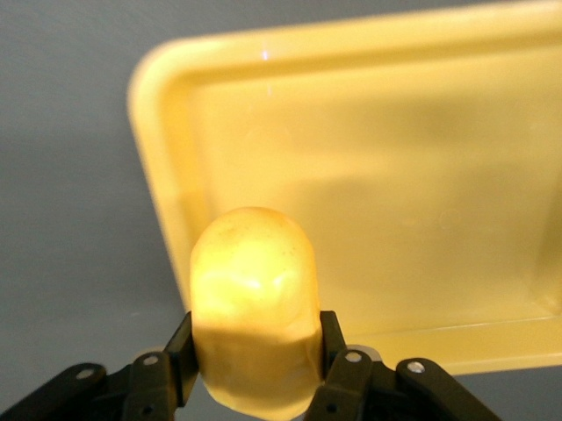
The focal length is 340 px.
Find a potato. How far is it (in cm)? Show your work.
Position in the image: (253, 307)
Opposite edges: (192, 321), (319, 308)
Span in pixels = √((319 − 192)² + (321 − 308)²) = 128 px
Actual span ≈ 5.2 cm
Distance = focal length × actual span / span in pixels = 340 × 5.2 / 128 = 13.8 cm
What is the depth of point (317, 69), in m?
0.20
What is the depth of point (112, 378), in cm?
11.2
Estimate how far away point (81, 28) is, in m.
0.19
